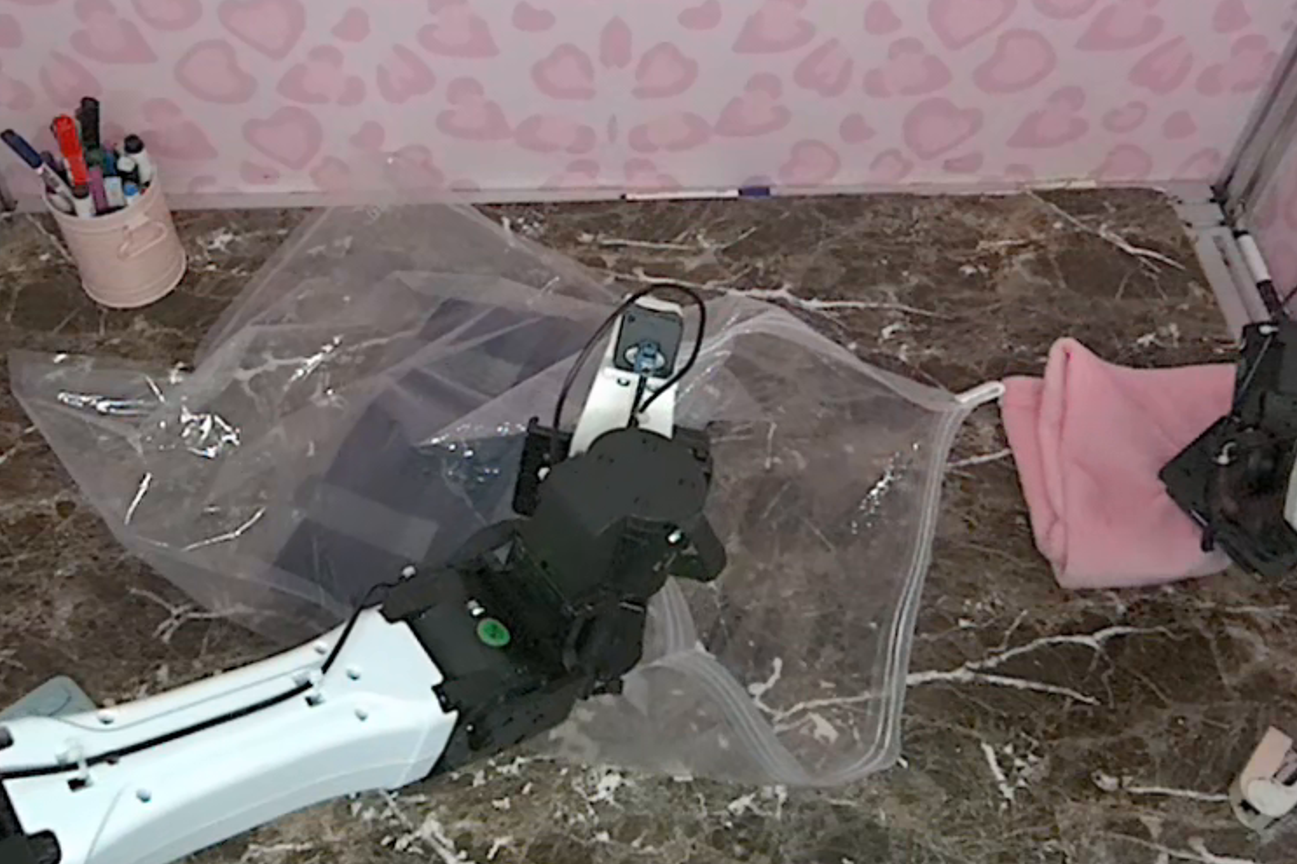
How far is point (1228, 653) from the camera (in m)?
0.941
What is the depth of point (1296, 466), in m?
0.709
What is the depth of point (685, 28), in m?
1.135
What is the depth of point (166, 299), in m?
1.167
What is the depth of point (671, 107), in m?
1.201
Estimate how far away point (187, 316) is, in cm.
115.5
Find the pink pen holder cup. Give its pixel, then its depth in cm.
(137, 252), 110.4 cm
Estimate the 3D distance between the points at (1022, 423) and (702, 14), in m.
0.433
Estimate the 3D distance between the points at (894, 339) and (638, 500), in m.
0.619
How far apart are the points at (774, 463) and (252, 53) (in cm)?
57.3
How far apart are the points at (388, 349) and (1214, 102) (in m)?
0.782
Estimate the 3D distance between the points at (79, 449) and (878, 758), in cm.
60.3
